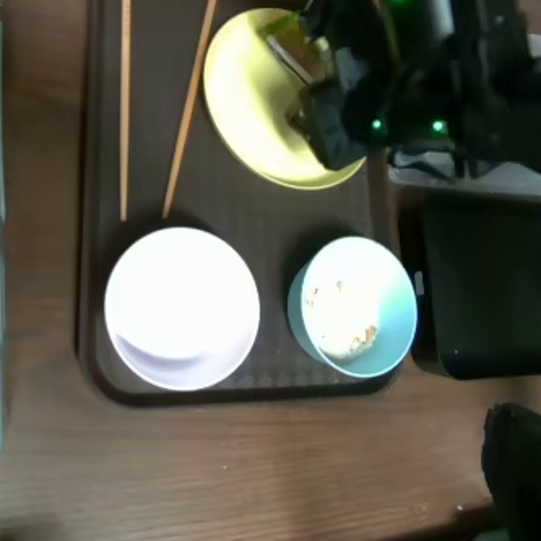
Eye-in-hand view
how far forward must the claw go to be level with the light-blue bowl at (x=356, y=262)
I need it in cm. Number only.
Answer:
36.4
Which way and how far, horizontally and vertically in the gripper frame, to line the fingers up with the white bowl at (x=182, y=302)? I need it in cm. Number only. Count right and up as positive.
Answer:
[-3.4, -15.6]
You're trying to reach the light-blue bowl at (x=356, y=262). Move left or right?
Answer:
right
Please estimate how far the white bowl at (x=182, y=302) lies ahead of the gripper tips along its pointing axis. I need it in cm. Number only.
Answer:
29.7
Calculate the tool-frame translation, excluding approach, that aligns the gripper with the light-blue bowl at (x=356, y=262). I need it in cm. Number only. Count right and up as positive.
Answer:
[12.1, -15.4]
